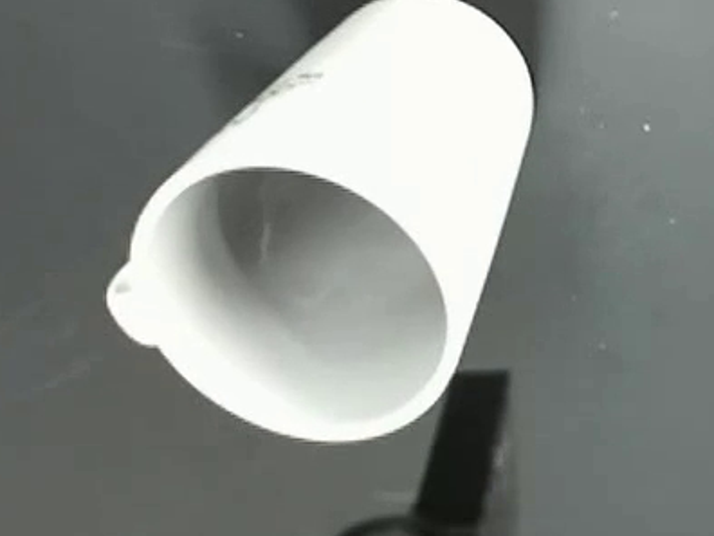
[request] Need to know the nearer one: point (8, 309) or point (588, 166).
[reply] point (588, 166)
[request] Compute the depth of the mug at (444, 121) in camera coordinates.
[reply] about 35.4 centimeters
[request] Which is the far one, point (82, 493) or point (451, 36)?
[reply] point (82, 493)
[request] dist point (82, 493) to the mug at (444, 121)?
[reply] about 31.6 centimeters
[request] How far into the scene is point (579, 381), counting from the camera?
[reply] about 48.9 centimeters
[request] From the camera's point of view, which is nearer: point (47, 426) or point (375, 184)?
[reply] point (375, 184)
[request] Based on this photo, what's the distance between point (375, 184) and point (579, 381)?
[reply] about 19.8 centimeters
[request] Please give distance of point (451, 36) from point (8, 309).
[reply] about 24.0 centimeters
